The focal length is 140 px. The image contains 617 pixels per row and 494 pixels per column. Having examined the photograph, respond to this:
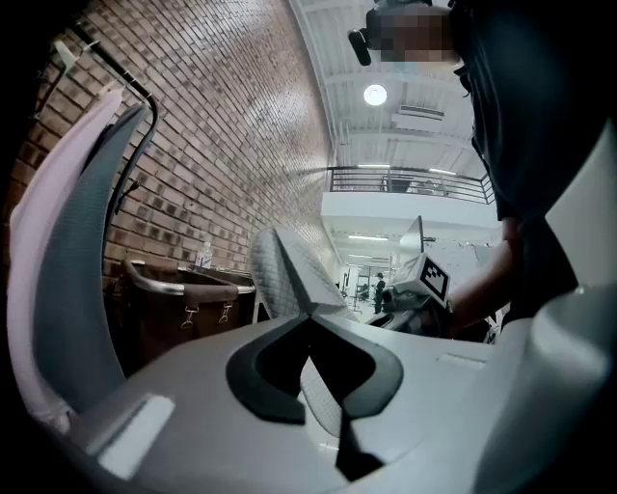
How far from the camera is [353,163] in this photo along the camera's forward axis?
427.5cm

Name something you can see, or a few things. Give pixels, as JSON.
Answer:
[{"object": "slipper", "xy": [284, 276]}]

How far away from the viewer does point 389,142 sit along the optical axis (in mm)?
3840

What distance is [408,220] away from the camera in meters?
2.752

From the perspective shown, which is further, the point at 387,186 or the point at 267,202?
the point at 387,186

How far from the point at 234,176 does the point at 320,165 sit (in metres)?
2.569

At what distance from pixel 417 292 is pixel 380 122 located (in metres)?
5.519

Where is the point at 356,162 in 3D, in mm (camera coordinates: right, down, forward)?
(1546, -2720, 4250)

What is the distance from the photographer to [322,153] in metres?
3.056

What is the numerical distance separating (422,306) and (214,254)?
94.3 centimetres

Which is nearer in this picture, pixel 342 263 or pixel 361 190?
pixel 361 190

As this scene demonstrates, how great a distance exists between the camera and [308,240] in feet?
8.524

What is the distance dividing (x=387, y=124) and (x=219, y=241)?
5.536 m

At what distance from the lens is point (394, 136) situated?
12.225 ft

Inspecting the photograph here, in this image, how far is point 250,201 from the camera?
1.048m

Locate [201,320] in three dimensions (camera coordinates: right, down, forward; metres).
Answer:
(-0.256, 0.180, 0.280)

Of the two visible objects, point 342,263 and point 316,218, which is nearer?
point 316,218

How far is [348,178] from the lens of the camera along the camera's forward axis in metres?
3.525
